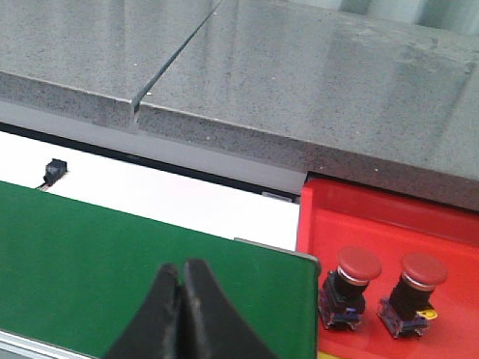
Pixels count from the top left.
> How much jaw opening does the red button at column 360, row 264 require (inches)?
1.4 inches.
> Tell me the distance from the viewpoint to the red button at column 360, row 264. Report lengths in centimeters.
40.7 centimeters.
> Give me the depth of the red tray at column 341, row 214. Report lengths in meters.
0.589 meters.
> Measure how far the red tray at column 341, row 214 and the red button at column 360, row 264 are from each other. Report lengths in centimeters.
18.9 centimeters.
